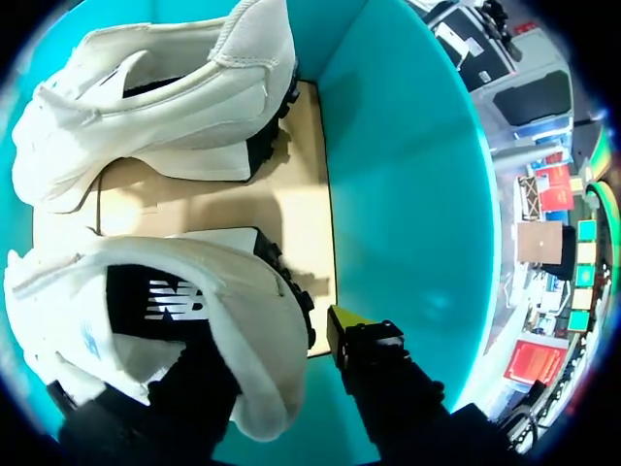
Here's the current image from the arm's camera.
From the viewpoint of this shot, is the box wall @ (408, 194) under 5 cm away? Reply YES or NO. NO
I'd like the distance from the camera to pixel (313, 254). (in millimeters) 170
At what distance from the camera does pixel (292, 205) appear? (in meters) 0.166
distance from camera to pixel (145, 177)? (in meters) 0.128
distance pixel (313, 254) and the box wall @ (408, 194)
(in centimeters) 9.7
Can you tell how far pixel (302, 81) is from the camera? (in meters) 0.168
